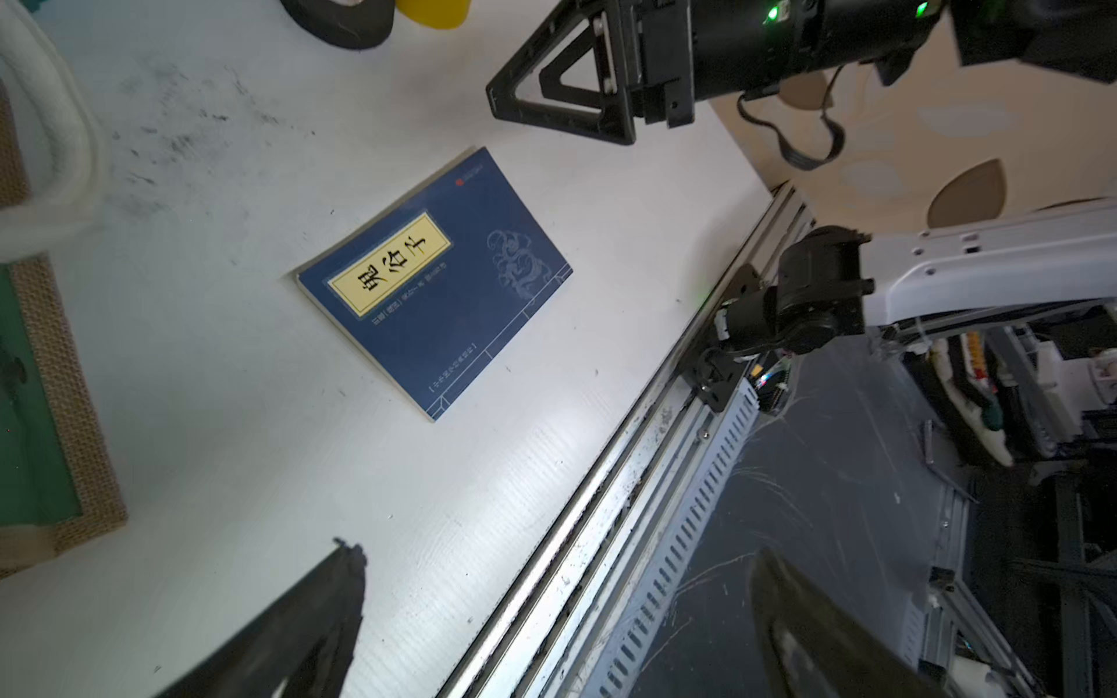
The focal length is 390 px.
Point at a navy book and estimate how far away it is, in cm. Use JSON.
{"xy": [432, 287], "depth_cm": 30.8}
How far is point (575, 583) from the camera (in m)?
0.312
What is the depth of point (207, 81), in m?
0.273
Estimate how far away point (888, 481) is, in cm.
54.4
